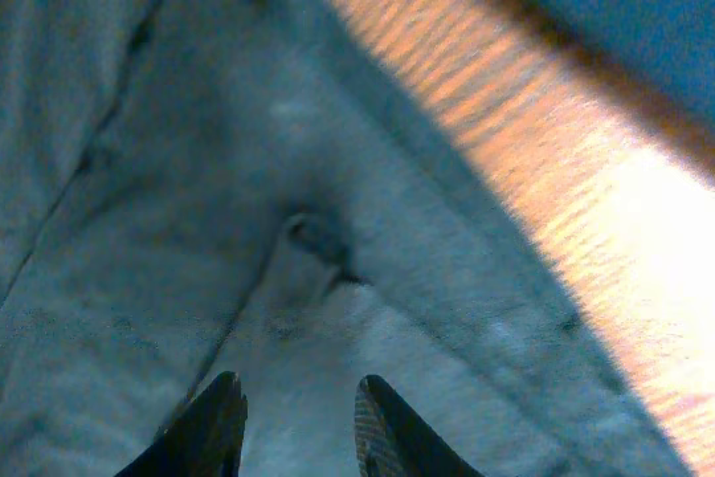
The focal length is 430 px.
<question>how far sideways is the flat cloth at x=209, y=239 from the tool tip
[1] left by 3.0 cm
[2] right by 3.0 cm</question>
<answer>[1]</answer>
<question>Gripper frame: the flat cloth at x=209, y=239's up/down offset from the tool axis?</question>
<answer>up by 1.1 cm</answer>
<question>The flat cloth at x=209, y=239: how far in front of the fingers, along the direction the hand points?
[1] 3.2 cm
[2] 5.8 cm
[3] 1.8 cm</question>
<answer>[2]</answer>
